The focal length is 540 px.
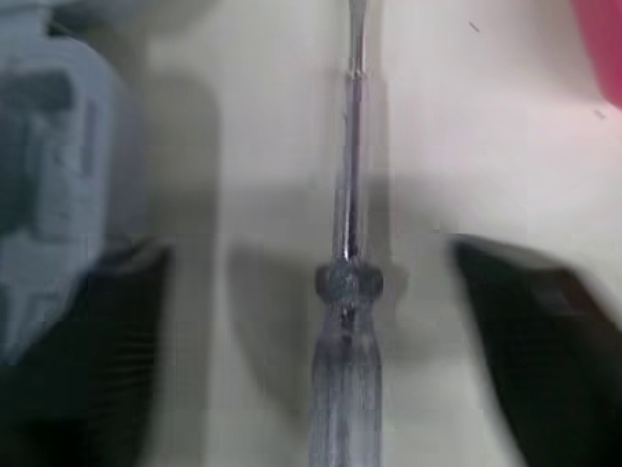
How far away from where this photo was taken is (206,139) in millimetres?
113

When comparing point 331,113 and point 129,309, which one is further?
point 331,113

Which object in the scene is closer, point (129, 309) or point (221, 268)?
point (129, 309)

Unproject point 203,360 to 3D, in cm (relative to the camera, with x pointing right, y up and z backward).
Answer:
(-2.2, -2.5, -10.8)

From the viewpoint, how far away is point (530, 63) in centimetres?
10.9

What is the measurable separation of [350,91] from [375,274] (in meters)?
0.039

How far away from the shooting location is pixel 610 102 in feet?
0.341

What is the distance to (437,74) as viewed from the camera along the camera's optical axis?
0.366ft

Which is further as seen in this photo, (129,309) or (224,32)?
(224,32)

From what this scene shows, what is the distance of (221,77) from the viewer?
0.114 metres

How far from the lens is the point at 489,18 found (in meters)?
0.112

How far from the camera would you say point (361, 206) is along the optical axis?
109mm

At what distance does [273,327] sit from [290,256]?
1.5cm

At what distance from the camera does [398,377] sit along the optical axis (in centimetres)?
10.2

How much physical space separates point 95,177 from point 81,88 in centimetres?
1.8

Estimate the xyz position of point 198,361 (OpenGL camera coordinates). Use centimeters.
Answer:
(-2.3, -2.6, -10.8)

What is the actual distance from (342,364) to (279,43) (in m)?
0.068

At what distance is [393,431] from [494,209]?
4.6 cm

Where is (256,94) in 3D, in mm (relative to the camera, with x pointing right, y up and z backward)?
(-12, 30, -114)

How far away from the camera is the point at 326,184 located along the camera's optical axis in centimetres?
11.1

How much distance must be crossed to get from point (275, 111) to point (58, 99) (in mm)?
45
